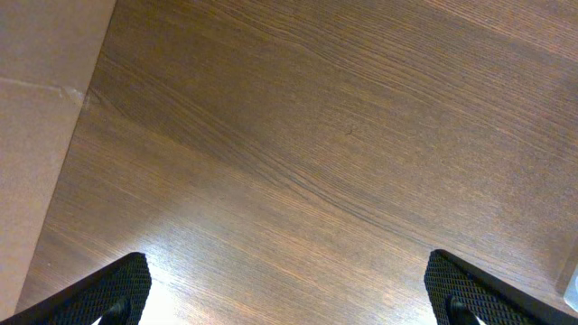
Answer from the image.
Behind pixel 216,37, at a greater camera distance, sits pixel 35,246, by 6 centimetres.
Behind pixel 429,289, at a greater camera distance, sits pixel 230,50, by 28 centimetres.
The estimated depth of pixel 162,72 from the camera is 39 centimetres.
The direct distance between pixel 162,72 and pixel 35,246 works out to 33 centimetres.
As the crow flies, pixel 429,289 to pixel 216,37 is 38 centimetres.
